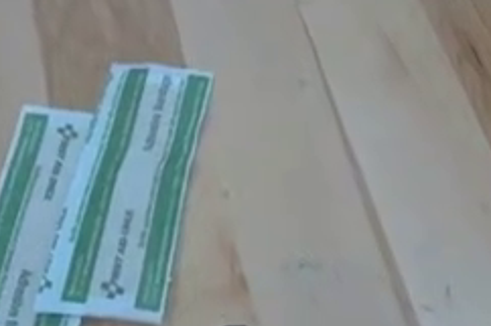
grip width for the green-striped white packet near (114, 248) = 0.04 m
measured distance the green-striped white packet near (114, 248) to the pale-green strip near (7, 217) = 0.03 m
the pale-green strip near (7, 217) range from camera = 0.20 m
